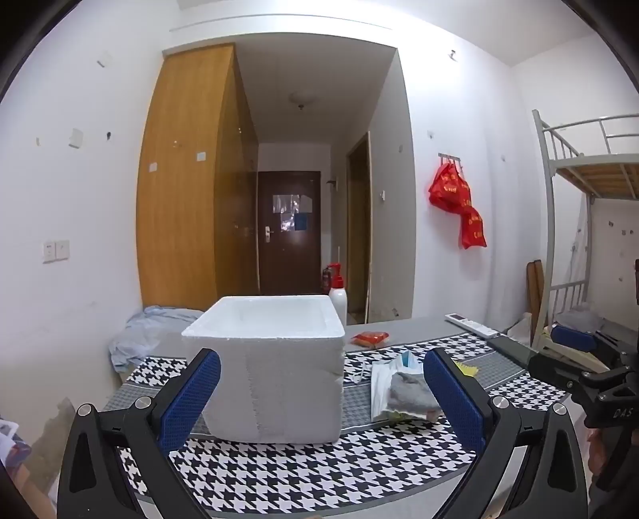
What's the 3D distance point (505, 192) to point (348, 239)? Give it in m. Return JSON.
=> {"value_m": 1.94}
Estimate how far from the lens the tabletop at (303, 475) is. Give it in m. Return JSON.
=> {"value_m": 0.22}
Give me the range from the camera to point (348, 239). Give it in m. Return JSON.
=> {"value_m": 3.05}
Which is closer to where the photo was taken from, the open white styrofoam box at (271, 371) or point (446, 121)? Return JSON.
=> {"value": "open white styrofoam box at (271, 371)"}
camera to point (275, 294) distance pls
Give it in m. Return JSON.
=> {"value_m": 4.10}
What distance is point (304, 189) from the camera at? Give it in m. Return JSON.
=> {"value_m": 3.89}
